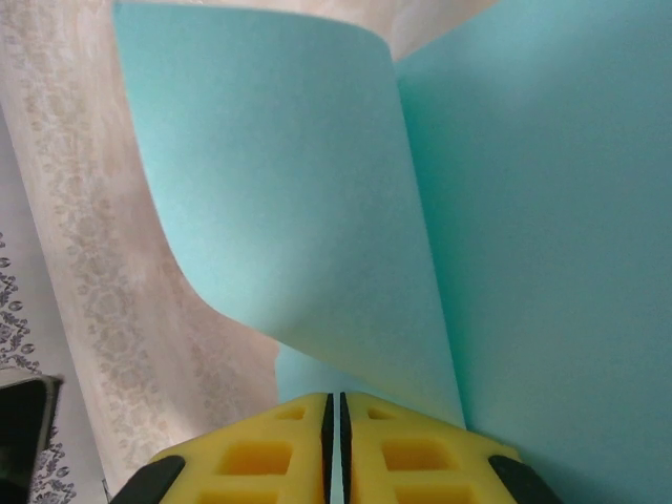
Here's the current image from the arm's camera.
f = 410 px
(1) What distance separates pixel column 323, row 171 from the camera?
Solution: about 6.2 cm
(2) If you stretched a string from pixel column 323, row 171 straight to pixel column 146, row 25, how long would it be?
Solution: about 3.2 cm
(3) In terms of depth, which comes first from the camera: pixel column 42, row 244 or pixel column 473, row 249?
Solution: pixel column 473, row 249
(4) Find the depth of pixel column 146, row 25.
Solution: about 5.7 cm
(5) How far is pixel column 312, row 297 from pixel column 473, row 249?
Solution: about 2.7 cm
